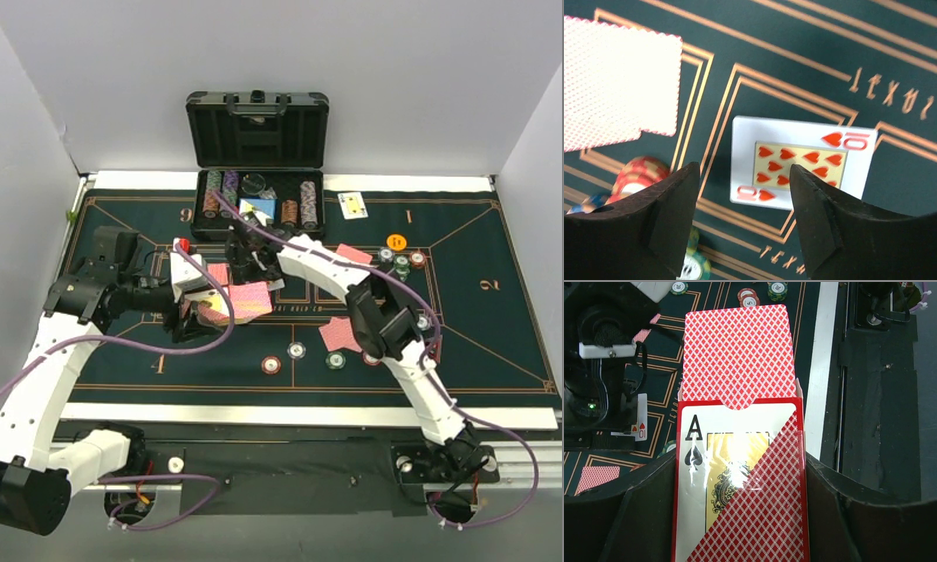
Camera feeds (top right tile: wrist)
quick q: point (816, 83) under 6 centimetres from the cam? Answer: Nope
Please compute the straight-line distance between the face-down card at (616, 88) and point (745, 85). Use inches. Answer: Approx. 3.5 inches
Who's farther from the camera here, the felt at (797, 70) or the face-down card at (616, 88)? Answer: The face-down card
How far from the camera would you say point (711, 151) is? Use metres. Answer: Approx. 0.157 metres
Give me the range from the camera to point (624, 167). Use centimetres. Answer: Approx. 16.1 centimetres
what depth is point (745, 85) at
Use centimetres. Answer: Approx. 13.9 centimetres
